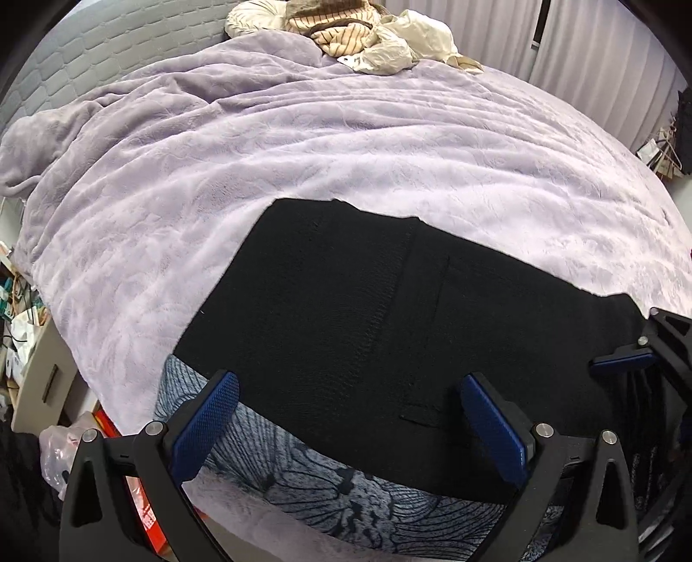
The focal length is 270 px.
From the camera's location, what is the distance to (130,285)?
0.162 meters

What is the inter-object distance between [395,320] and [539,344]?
93 mm

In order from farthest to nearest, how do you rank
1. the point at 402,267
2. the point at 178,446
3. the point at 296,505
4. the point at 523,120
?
1. the point at 523,120
2. the point at 402,267
3. the point at 296,505
4. the point at 178,446

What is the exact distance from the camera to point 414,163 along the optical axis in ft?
0.779

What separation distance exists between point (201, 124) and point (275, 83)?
0.182 meters

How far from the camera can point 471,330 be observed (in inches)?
5.30

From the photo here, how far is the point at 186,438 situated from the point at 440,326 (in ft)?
0.421

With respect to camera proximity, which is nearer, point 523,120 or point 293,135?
point 293,135

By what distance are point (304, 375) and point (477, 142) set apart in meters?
0.332

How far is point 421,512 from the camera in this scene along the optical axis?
0.086m

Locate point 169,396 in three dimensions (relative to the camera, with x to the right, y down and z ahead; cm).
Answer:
(-9.5, 5.4, 11.3)

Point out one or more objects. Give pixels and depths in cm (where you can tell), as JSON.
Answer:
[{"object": "plastic bag", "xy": [56, 450]}, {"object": "grey-blue patterned cloth", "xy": [328, 480], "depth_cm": 9.6}, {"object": "lavender blanket", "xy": [302, 151], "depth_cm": 24.2}]

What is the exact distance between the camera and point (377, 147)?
25.1 cm

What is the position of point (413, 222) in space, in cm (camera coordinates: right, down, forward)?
(4.5, -4.9, 17.3)

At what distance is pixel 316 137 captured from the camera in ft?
0.838

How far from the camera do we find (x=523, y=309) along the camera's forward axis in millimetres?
143

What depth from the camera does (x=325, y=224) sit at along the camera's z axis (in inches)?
6.74

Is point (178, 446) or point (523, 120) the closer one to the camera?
point (178, 446)
